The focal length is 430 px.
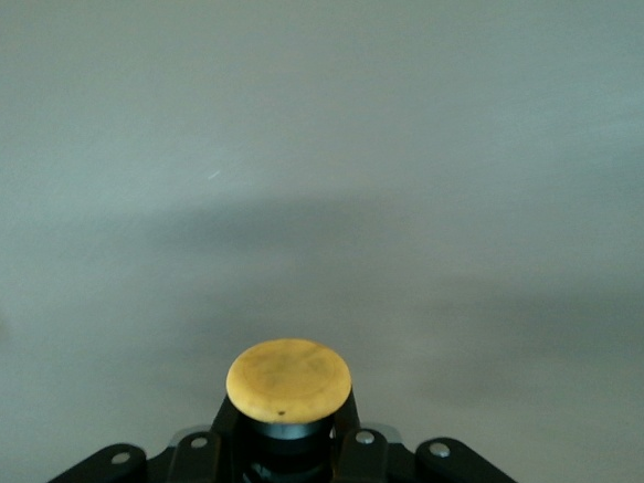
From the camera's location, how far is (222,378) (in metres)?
0.293

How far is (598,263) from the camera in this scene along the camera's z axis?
0.765 ft

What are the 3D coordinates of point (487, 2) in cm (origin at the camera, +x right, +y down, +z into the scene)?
(8.7, -12.6, 22.6)

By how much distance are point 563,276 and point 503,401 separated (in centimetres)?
8.3

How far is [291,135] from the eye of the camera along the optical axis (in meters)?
0.259

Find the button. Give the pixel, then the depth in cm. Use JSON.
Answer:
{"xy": [287, 380], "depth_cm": 13.2}

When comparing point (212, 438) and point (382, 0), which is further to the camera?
point (382, 0)

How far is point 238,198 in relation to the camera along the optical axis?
27.1cm

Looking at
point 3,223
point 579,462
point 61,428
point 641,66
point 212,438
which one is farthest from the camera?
point 61,428

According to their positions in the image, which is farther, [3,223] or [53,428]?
[53,428]

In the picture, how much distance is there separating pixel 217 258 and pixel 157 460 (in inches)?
6.76

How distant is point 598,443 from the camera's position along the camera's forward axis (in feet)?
0.812

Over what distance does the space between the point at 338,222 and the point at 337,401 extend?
0.481 feet

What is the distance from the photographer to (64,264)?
30.5 cm

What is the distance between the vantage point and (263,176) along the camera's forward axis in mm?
266

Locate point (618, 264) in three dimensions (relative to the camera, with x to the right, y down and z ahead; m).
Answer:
(0.161, 0.013, 0.231)

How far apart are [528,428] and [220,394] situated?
0.200m

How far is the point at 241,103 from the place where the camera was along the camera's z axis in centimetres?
26.0
